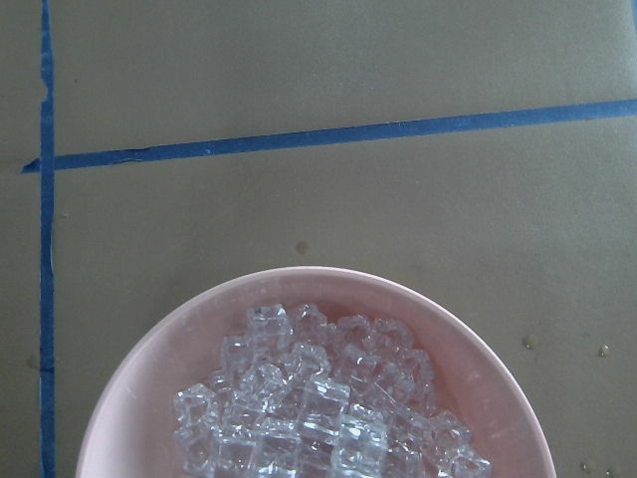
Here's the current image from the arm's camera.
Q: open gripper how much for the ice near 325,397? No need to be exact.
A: 0.02 m.
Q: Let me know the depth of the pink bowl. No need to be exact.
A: 0.23 m.
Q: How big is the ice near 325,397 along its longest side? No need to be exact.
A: 0.03 m.
